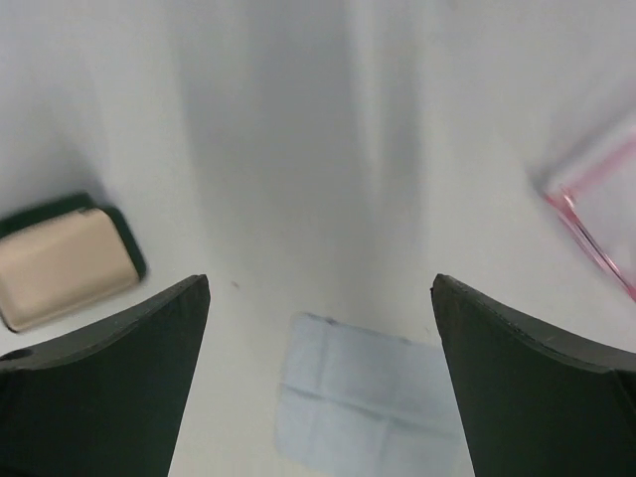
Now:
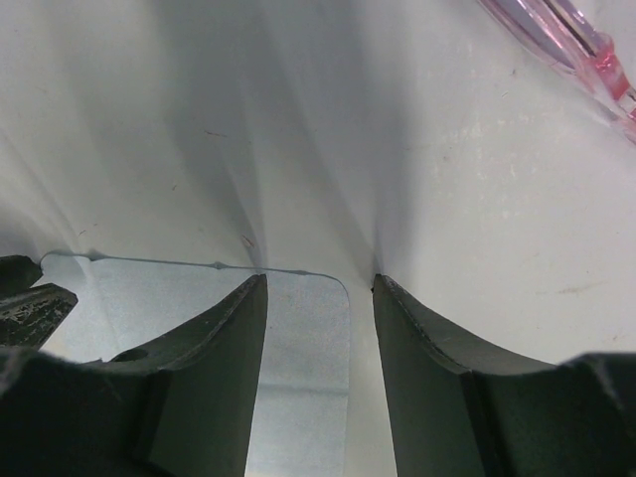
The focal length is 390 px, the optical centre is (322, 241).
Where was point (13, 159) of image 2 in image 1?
[306, 261]
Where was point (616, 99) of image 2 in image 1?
out of view
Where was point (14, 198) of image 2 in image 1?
[295, 280]
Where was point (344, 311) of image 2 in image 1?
hidden
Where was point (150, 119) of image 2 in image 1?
[393, 258]
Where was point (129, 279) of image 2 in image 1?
[342, 338]
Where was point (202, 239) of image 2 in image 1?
[398, 324]
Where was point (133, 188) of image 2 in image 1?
[368, 289]
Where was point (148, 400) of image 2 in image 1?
on the gripper
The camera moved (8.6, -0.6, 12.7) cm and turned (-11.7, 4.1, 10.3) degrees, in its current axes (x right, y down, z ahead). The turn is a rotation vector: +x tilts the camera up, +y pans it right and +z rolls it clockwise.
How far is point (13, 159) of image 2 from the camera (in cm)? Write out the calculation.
Same point in image 1: (306, 261)
Lens distortion: small
Without the rotation = (306, 261) rotated by (11.7, -4.1, -10.3) degrees = (274, 186)
Disparity in x = 274 - 13 = 261 px
Pixels from centre = 274 - 322 = -48 px
Depth = (focal length * move right - pixels from centre * move ahead) / disparity = (390 * 8.6 - (-48) * 12.7) / 261 = (3354 - (-609.6)) / 261 = 3963.6 / 261 = 15.2 cm
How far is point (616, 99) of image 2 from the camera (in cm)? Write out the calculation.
Same point in image 1: out of view, so can't triangulate
Estimated depth: about 8.4 cm
